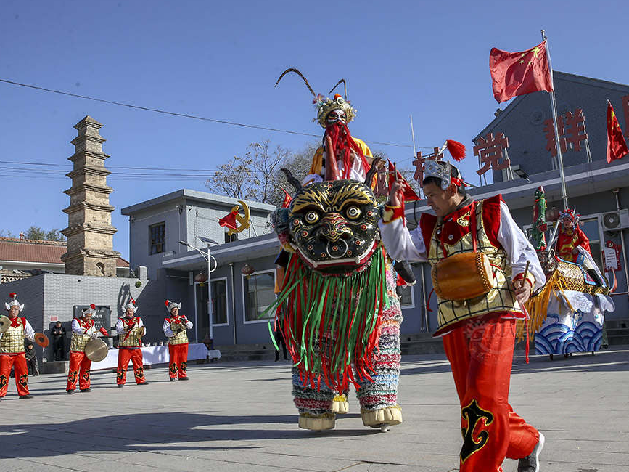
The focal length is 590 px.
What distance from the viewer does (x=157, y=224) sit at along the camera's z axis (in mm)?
28157

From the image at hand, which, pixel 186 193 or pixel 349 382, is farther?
pixel 186 193

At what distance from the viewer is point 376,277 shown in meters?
4.20

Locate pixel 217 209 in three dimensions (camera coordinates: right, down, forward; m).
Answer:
(-4.63, -1.26, 28.36)

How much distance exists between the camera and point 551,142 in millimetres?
15511

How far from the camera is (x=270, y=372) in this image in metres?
12.6

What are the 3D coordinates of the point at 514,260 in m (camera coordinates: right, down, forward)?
(1.00, 0.12, 2.90)

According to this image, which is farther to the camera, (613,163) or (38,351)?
(38,351)

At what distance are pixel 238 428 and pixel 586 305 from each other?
647 cm

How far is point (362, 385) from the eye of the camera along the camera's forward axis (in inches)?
173

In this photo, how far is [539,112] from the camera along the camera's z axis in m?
23.7

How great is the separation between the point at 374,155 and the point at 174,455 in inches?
111

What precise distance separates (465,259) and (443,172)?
46 centimetres

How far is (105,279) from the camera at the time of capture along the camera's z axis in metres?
24.0

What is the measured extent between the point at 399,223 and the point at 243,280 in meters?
19.8

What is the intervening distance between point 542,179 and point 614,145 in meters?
1.83

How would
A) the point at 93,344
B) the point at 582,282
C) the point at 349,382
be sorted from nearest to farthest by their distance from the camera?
the point at 349,382 < the point at 582,282 < the point at 93,344

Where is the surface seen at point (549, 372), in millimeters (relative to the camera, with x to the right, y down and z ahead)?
(3224, 1866, 7903)

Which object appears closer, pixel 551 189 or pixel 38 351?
pixel 551 189

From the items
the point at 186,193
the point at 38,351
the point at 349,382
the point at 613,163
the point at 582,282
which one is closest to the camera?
the point at 349,382

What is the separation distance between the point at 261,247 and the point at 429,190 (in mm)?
17935

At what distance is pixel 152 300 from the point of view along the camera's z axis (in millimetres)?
24905

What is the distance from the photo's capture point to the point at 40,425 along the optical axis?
6.13 metres
